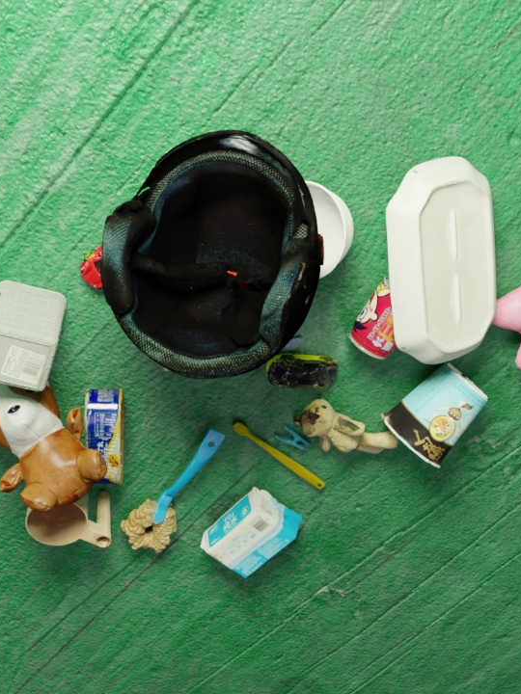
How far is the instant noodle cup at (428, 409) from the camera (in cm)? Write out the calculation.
Edges: (459, 371), (402, 444)
True span parallel to the image plane ≈ 13.0 cm
Span in pixels = √((459 - 402)² + (444 - 371)²) = 93 px
Focal length ≈ 890 px
Distance = focal length × true span / span in pixels = 890 × 13.0 / 93 = 124.4 cm
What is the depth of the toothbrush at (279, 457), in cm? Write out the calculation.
Edges: (233, 422), (323, 488)
True span parallel to the image plane ≈ 16.4 cm
Span in pixels = √((323 - 233)² + (488 - 422)²) = 112 px
Distance = focal length × true span / span in pixels = 890 × 16.4 / 112 = 130.3 cm
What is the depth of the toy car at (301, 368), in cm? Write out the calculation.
Edges: (265, 368), (338, 372)
True span parallel to the image plane ≈ 10.0 cm
Span in pixels = √((338 - 265)² + (372 - 368)²) = 73 px
Distance = focal length × true span / span in pixels = 890 × 10.0 / 73 = 121.9 cm
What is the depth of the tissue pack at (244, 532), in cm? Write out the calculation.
Edges: (220, 563), (283, 504)
True span parallel to the image plane ≈ 13.1 cm
Span in pixels = √((283 - 220)² + (563 - 504)²) = 86 px
Distance = focal length × true span / span in pixels = 890 × 13.1 / 86 = 135.6 cm
